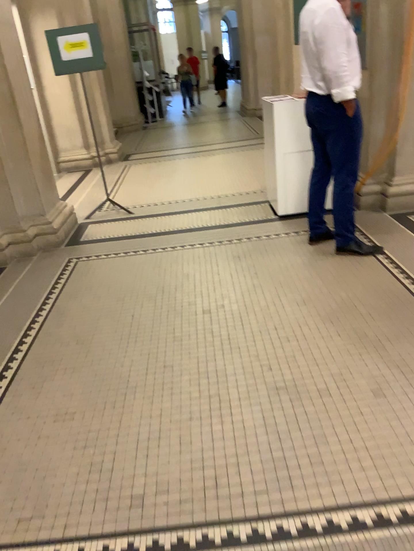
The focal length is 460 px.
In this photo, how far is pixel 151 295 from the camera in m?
3.11

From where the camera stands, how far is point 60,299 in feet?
10.5

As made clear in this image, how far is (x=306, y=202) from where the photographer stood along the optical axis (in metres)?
4.00

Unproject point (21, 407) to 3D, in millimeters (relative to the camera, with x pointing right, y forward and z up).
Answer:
(-871, 2172, -649)

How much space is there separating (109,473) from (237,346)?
3.12 ft

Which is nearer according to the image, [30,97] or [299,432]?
[299,432]

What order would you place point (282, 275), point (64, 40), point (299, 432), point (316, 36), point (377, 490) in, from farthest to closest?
1. point (64, 40)
2. point (282, 275)
3. point (316, 36)
4. point (299, 432)
5. point (377, 490)

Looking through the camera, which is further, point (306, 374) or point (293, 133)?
point (293, 133)

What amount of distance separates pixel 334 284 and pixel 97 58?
3280mm

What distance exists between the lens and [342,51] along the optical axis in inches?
107

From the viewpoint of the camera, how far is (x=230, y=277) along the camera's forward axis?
10.6 ft

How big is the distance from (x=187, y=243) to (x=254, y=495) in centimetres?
257

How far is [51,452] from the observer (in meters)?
1.88

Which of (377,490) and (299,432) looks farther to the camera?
(299,432)

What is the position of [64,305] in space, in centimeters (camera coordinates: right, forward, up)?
(-95, 309, -24)

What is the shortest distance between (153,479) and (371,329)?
54.4 inches

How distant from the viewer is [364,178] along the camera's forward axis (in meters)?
3.97

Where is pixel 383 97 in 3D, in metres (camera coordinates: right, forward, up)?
(1.45, 3.74, 1.41)

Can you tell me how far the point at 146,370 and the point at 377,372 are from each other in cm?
111

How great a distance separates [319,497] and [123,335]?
4.77 feet

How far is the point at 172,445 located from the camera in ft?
6.05

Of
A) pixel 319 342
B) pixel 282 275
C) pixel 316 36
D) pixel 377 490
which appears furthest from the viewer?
pixel 282 275

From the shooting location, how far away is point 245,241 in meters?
3.85
